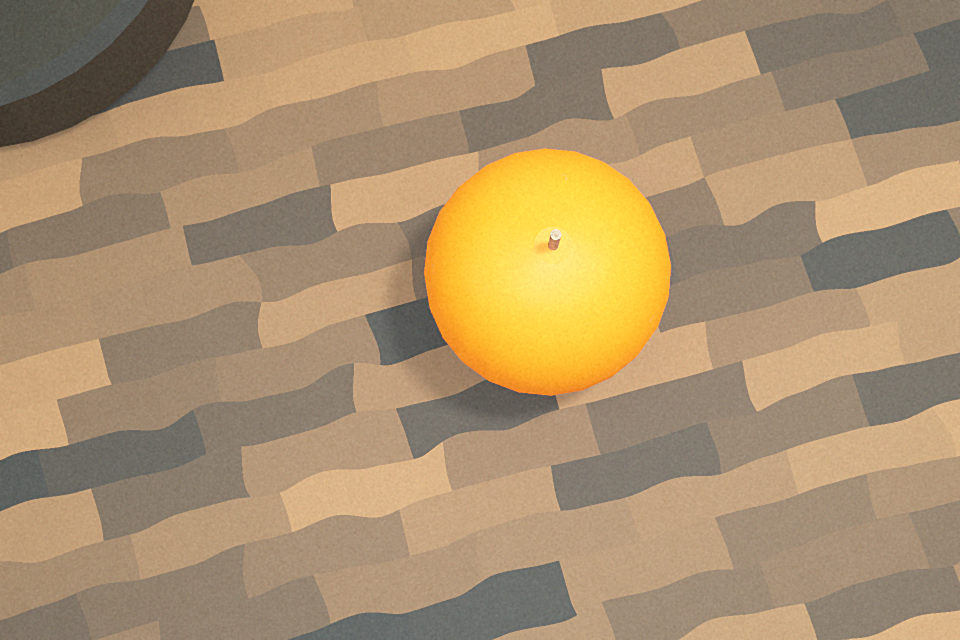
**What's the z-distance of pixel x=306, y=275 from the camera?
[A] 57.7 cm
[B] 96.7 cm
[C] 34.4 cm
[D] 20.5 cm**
C

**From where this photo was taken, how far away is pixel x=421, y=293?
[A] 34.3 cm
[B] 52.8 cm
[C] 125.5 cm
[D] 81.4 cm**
A

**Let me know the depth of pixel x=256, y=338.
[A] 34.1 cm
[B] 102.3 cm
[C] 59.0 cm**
A

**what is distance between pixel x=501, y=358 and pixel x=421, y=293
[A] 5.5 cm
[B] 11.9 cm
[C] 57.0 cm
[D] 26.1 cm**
A

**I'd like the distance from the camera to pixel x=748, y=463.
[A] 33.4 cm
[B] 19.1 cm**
A

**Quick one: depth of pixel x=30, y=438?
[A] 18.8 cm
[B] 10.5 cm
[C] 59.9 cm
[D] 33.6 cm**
D

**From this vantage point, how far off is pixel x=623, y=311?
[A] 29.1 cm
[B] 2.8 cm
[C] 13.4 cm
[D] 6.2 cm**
A

